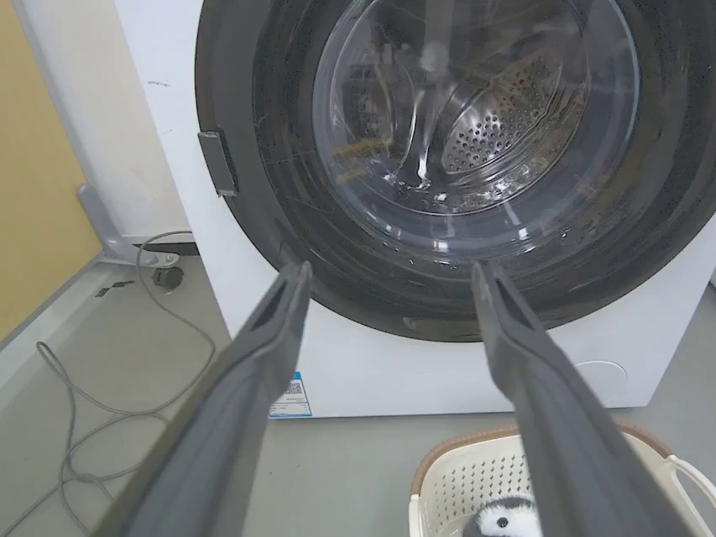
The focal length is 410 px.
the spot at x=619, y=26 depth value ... 13 inches.
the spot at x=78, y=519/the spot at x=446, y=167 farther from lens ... The spot at x=78, y=519.
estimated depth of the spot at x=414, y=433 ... 26 inches.
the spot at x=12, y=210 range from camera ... 34 inches.
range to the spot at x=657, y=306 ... 19 inches.
